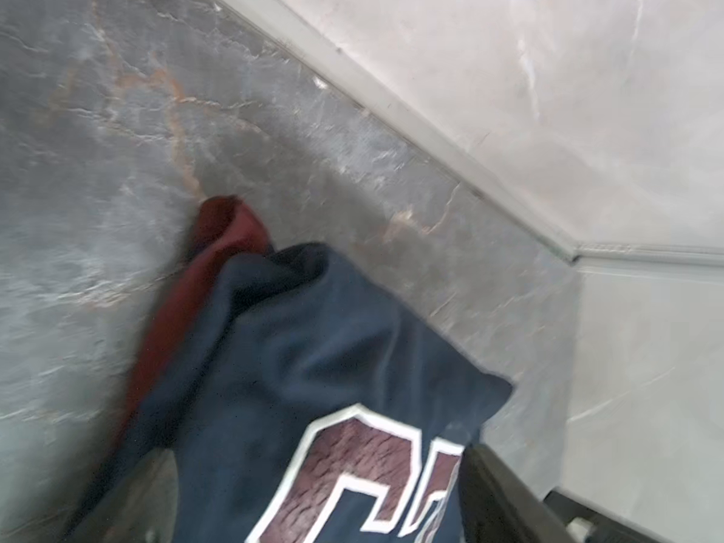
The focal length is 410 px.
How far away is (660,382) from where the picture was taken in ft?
2.074

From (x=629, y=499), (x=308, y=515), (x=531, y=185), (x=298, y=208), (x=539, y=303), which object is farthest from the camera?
(x=629, y=499)

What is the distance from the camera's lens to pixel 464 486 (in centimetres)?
9.1

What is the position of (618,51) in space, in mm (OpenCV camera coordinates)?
(141, -116, 237)

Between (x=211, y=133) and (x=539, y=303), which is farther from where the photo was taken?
(x=539, y=303)

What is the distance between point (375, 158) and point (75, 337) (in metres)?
0.188

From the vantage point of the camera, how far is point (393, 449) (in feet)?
0.634

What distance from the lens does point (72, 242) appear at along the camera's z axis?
133 mm

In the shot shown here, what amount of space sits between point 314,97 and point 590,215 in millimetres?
436

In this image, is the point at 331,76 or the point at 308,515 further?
the point at 331,76

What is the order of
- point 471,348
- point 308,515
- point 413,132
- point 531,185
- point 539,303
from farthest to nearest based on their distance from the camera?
point 539,303
point 531,185
point 471,348
point 413,132
point 308,515

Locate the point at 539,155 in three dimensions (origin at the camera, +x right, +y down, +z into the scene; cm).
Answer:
(15.5, -9.7, 37.6)

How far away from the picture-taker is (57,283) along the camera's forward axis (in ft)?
0.430

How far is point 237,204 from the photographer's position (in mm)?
172

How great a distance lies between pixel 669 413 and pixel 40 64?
76.7cm

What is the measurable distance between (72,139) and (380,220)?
0.586ft

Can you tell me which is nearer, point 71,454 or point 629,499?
point 71,454

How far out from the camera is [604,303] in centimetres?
68.2

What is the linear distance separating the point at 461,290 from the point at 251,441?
254 millimetres

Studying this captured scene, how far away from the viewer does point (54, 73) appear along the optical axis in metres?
0.124

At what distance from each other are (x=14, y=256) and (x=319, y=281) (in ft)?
0.340

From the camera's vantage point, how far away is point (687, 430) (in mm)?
611

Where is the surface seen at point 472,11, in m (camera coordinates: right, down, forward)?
(0.057, -0.128, 0.214)
